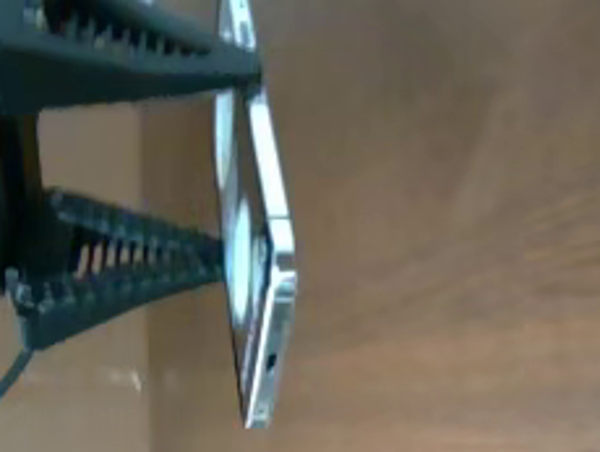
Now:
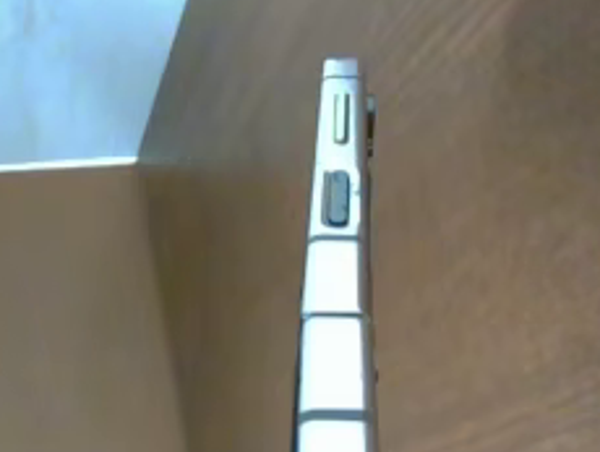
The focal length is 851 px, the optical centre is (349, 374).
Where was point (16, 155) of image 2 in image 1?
hidden
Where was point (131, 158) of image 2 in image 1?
hidden
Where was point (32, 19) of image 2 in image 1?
out of view
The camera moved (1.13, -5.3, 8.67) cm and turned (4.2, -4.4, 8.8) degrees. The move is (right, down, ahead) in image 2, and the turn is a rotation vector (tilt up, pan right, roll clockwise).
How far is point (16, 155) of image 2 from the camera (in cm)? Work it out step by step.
In image 1: hidden, so can't triangulate
Estimated depth ≈ 89.3 cm
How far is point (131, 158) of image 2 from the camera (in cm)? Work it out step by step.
In image 1: hidden, so can't triangulate
Estimated depth ≈ 95.2 cm
